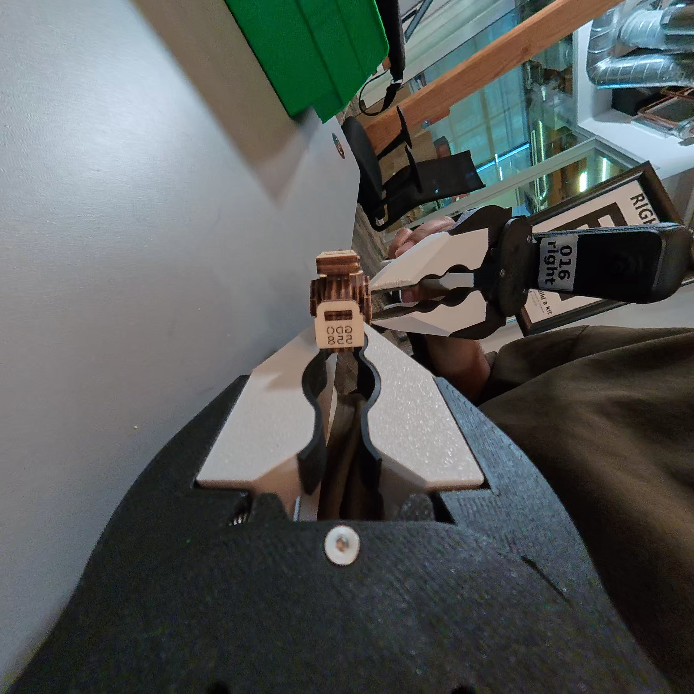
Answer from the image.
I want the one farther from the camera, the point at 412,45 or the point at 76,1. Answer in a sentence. I'd go with the point at 412,45.
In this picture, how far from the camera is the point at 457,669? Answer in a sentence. It's roughly 38mm from the lens.
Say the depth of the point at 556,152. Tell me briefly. About 3914mm from the camera.
